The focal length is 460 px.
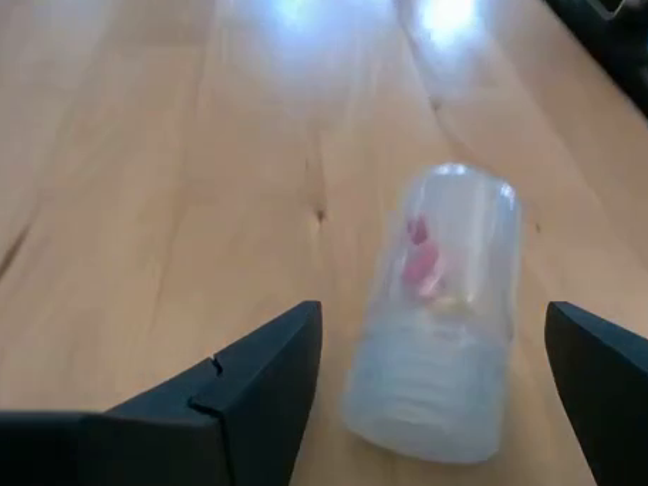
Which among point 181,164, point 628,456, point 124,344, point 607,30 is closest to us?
point 628,456

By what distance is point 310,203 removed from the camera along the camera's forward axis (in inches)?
6.23

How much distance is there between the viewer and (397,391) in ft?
0.293

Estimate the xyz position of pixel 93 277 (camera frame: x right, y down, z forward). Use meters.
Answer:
(-0.067, 0.010, 0.144)

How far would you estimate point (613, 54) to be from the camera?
8.70 inches

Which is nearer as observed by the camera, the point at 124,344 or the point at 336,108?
the point at 124,344

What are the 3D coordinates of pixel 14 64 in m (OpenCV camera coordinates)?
(-0.135, -0.079, 0.218)

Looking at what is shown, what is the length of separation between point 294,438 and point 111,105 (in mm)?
166

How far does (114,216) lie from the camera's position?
6.27 inches

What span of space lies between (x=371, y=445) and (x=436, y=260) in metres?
0.046

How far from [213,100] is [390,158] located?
0.080m

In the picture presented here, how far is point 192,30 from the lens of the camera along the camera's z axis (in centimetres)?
24.0

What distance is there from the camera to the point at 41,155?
0.179m

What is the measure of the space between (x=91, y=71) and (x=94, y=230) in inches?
3.90

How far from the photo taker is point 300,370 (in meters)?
0.090

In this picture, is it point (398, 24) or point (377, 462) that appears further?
point (398, 24)

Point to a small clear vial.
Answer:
(438, 309)

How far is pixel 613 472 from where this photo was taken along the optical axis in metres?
0.073
